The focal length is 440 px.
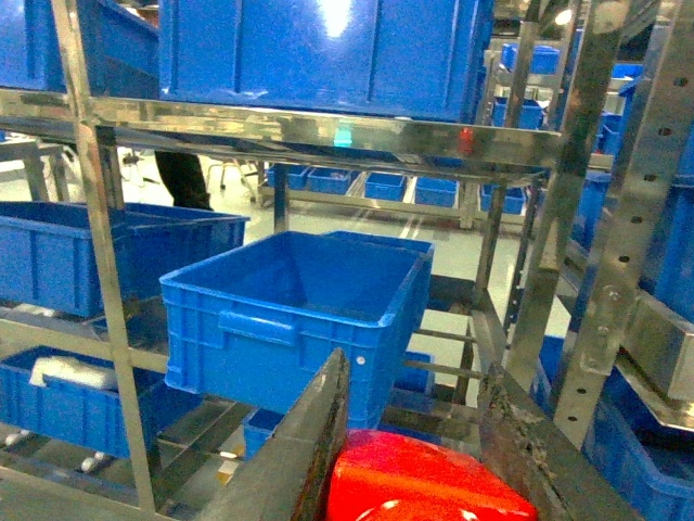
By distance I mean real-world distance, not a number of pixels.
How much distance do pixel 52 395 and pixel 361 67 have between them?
3.401 feet

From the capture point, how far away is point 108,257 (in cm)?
69.0

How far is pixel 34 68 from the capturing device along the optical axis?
676 millimetres

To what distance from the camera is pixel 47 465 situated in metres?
1.01

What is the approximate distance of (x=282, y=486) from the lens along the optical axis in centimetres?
6.1

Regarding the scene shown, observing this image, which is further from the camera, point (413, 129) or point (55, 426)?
point (55, 426)

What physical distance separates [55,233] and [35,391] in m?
0.48

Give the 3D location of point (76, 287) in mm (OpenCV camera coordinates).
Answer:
(-526, 27, 820)

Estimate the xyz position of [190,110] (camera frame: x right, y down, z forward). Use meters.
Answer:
(-0.212, -0.210, 0.560)

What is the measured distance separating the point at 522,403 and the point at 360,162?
0.82 meters

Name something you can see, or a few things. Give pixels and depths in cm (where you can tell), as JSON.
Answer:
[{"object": "dark blue crate", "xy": [294, 309]}, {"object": "steel shelf", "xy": [326, 132]}, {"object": "red block", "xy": [428, 482], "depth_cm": 6.7}]

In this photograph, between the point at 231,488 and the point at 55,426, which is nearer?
the point at 231,488

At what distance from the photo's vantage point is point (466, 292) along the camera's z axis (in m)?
1.29

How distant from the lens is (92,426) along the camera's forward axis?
102.6cm

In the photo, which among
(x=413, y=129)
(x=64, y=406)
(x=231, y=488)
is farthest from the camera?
(x=64, y=406)

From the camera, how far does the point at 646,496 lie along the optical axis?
0.60m

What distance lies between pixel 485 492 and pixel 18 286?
103.6 centimetres

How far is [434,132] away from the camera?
1.640ft
